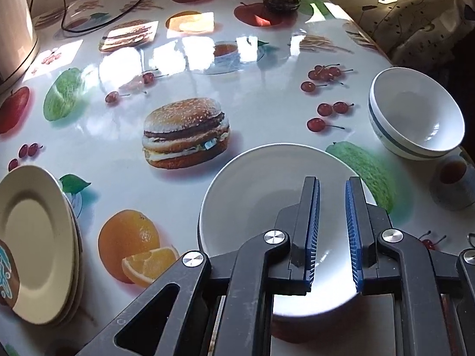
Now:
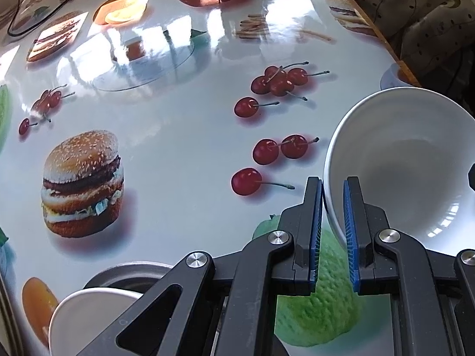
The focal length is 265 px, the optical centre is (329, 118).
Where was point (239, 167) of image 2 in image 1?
[310, 118]
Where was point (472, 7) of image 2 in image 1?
[444, 30]
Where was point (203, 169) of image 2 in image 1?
[287, 118]
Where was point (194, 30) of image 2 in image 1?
[260, 41]
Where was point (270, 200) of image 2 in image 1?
[333, 134]
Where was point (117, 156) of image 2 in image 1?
[221, 112]
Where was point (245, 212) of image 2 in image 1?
[318, 141]
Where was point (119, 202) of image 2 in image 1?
[227, 139]
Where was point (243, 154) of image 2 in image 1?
[311, 110]
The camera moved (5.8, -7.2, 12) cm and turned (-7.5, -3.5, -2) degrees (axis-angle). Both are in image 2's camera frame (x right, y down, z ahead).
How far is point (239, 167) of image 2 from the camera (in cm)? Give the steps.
Match in image 1: (310, 118)
Lens distortion: too large to triangulate
Estimated depth: about 16.9 cm
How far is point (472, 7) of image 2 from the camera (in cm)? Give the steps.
Match in image 1: (444, 30)
Lens distortion: too large to triangulate
Estimated depth: about 38.3 cm
